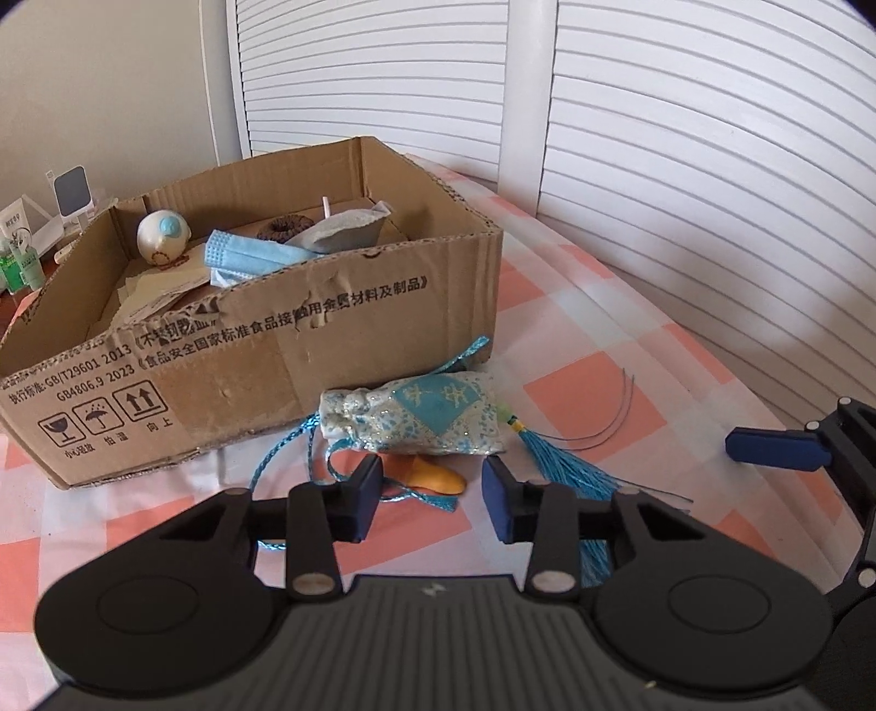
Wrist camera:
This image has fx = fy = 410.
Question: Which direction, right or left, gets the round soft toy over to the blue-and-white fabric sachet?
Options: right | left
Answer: right

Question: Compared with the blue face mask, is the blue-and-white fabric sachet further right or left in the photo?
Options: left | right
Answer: right

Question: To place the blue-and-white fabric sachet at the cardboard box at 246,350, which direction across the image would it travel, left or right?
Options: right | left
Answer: left

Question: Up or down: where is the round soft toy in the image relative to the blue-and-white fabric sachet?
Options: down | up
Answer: up

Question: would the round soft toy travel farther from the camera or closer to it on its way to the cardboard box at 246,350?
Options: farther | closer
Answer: closer

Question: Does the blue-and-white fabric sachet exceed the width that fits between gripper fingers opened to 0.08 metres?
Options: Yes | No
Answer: No

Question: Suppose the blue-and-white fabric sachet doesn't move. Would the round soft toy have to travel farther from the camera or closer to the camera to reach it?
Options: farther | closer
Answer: closer

